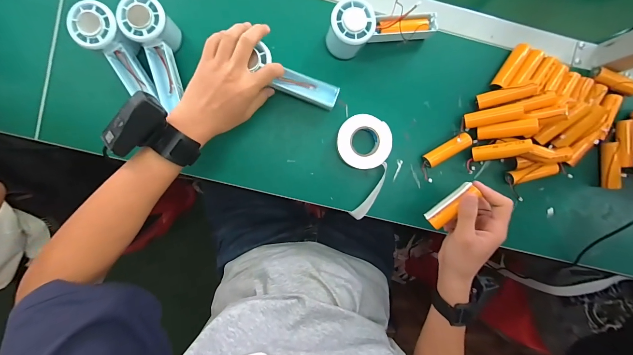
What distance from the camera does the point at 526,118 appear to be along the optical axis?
1.244 feet

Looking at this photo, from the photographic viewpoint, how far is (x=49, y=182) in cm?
53.3

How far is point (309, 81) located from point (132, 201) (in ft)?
0.88

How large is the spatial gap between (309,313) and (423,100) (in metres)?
0.36

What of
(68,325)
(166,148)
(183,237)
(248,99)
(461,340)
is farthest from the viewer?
(183,237)

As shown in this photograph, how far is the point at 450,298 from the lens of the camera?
368mm

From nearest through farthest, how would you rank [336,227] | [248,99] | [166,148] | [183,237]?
1. [166,148]
2. [248,99]
3. [336,227]
4. [183,237]

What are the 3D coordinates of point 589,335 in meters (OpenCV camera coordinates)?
(0.546, 0.316, 0.546)

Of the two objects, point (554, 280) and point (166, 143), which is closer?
point (166, 143)

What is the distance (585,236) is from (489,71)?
310mm

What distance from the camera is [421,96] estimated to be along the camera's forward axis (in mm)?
419

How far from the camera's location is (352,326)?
0.40m

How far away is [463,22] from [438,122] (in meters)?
0.15

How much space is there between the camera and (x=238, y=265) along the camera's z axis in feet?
1.61

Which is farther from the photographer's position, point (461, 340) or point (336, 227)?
point (336, 227)

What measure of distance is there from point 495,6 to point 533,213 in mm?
924

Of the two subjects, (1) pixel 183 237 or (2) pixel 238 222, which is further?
(1) pixel 183 237

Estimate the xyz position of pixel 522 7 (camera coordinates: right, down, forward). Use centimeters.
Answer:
(69.2, -57.4, 92.0)

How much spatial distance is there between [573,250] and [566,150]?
6.79 inches

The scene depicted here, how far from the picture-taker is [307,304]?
1.252ft

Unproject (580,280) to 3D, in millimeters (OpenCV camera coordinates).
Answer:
(526, 205, 544)

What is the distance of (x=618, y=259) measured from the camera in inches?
20.44

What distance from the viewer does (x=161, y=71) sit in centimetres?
37.6
